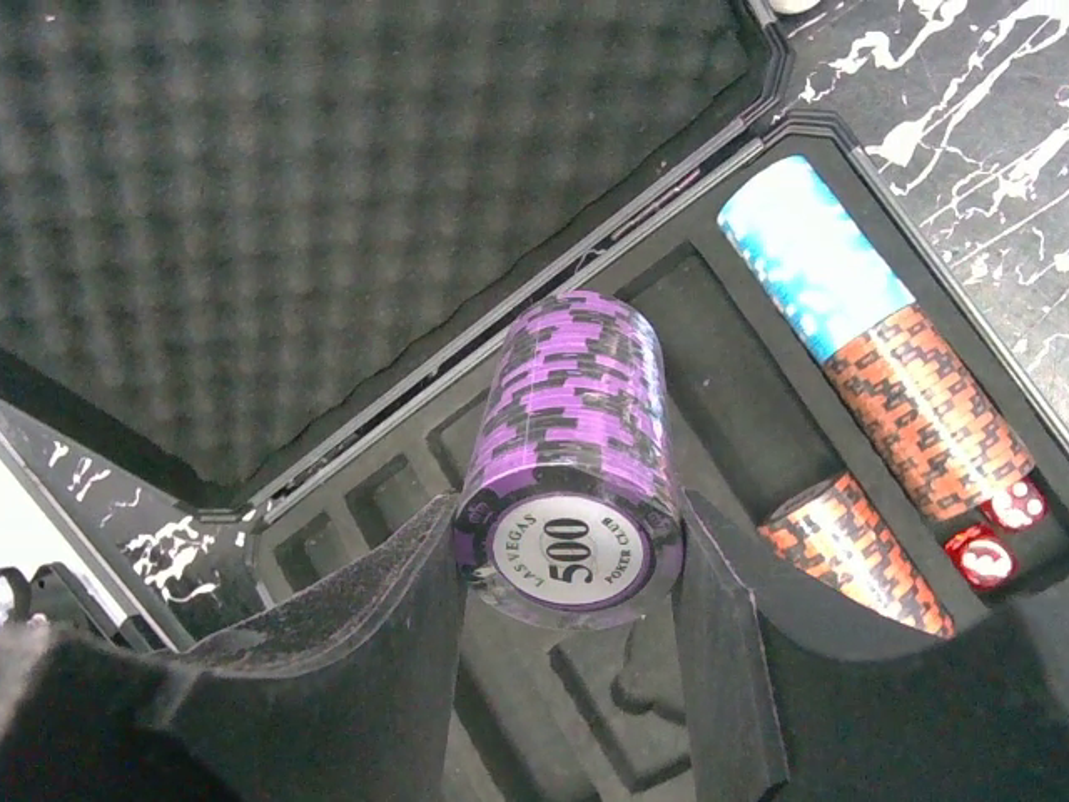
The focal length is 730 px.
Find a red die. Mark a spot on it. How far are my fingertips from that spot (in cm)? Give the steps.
Where the fingertips would meet: pixel (571, 501), depth: about 14.9 cm
Red die: pixel (1014, 508), depth: about 25.1 cm
Forward = object depth - fingertip depth = 25.1 - 14.9 = 10.2 cm
Right of the fingertips: about 15.4 cm
Down from the fingertips: about 1.6 cm
Total distance = sqrt(forward^2 + right^2 + down^2) = sqrt(10.2^2 + 15.4^2 + 1.6^2) = 18.5 cm
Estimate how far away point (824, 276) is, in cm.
25.0
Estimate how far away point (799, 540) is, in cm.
25.4
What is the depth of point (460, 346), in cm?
31.0
